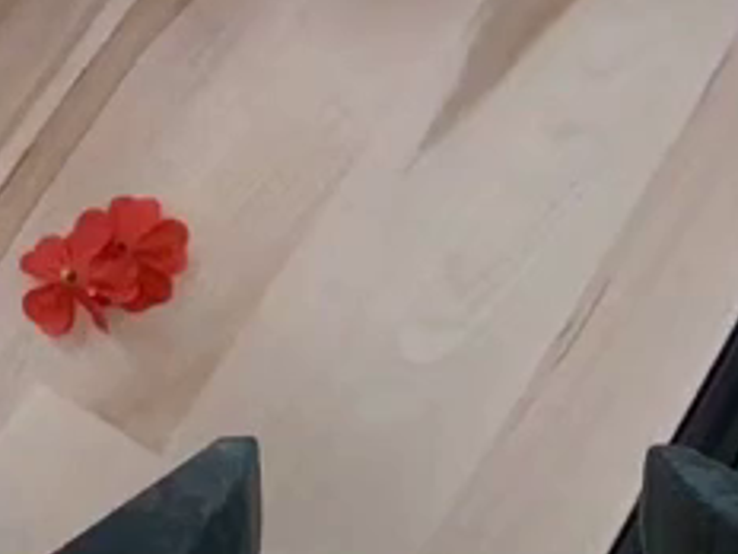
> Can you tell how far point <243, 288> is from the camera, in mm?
330
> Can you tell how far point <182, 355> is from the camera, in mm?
324
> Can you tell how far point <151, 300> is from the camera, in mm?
322
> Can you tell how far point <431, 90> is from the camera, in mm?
349
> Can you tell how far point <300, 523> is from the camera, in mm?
322
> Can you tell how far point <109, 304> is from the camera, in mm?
318
